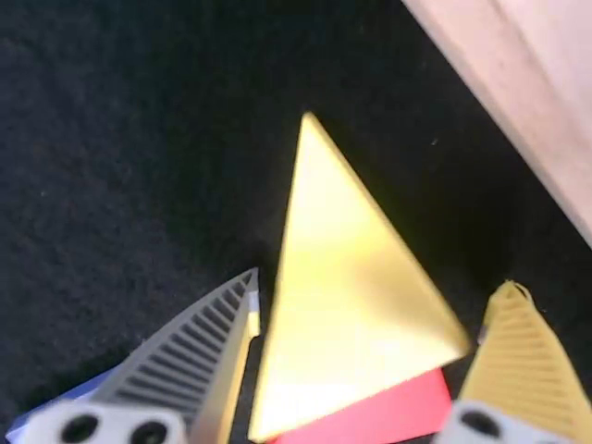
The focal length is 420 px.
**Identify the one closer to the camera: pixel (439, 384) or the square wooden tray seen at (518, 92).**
the square wooden tray seen at (518, 92)

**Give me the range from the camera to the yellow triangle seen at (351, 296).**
about 104 mm

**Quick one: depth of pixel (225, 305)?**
about 103 mm

